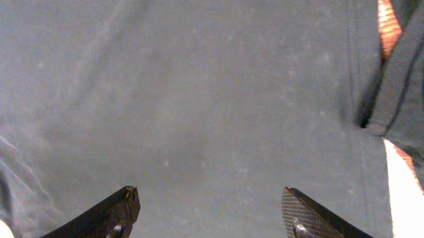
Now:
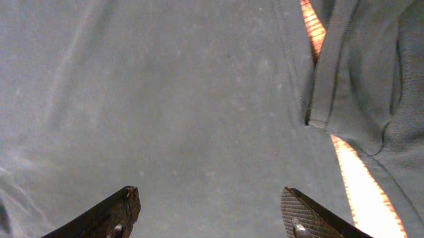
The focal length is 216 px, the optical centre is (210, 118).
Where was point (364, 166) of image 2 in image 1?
[415, 177]
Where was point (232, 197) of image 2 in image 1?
[263, 197]
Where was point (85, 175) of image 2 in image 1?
[102, 160]
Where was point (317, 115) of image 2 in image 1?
[378, 117]
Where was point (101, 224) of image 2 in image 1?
on the gripper
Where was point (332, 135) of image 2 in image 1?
[386, 141]
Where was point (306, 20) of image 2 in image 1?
[379, 14]
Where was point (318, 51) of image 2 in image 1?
[387, 49]
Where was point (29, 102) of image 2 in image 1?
[52, 76]
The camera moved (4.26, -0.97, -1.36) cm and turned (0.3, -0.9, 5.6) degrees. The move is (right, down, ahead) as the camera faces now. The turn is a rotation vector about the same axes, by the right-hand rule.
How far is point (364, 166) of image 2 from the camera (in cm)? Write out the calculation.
Match in image 1: (415, 177)
Lens distortion: small
With the camera's turn undone = (415, 177) rotated by (-0.3, 0.9, -5.6) degrees = (427, 158)
Disparity in x = 427 - 364 = 63 px
Pixels from centre = 427 - 210 = 217 px
Depth = (focal length * move right - pixels from centre * move ahead) / disparity = (216 * 4.26 - 217 * (-1.36)) / 63 = (920.16 - (-295.12)) / 63 = 1215.28 / 63 = 19.3 cm
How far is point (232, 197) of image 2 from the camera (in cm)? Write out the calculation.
Match in image 1: (263, 197)
Lens distortion: small
With the camera's turn undone = (263, 197) rotated by (-0.3, 0.9, -5.6) degrees = (274, 193)
Disparity in x = 274 - 232 = 42 px
Pixels from centre = 274 - 210 = 64 px
Depth = (focal length * move right - pixels from centre * move ahead) / disparity = (216 * 4.26 - 64 * (-1.36)) / 42 = (920.16 - (-87.04)) / 42 = 1007.2 / 42 = 24.0 cm
